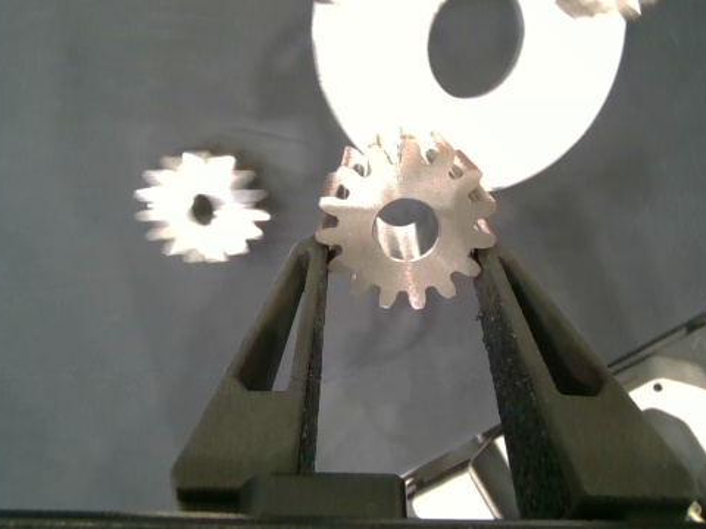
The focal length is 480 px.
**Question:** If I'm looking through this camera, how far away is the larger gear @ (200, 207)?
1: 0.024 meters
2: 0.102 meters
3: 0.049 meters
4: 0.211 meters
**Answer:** 4

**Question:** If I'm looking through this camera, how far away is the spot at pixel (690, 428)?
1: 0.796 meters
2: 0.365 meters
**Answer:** 2

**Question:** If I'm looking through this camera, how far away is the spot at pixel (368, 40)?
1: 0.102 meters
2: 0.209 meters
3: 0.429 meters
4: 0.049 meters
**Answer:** 2

